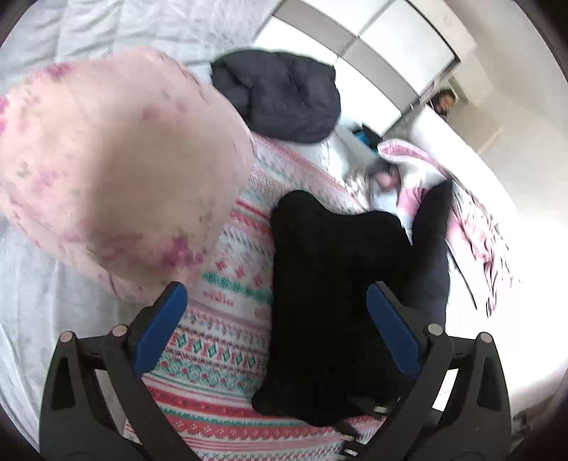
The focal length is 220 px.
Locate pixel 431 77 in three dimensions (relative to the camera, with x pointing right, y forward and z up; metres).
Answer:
(1.571, 1.389, 1.486)

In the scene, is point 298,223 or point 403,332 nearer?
point 403,332

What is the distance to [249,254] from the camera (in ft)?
1.01

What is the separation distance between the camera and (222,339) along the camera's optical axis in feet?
0.69

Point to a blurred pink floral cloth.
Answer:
(117, 170)

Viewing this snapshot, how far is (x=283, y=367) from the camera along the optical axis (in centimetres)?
21.1

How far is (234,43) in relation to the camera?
0.76 metres

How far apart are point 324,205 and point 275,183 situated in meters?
0.15

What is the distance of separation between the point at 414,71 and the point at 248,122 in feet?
6.74

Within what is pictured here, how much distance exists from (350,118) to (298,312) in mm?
2084

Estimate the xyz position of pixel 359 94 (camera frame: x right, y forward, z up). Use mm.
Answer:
(784, 1668, 1225)

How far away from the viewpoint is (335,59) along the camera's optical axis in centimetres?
147.6

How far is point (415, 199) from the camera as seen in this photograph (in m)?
0.53

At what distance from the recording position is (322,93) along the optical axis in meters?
0.56

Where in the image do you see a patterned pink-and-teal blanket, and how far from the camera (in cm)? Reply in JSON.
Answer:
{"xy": [231, 284], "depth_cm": 26.2}

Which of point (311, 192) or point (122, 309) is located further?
point (311, 192)

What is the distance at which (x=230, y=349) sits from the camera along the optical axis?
208 millimetres

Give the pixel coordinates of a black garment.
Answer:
(330,301)

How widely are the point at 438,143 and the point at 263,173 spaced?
1.722ft
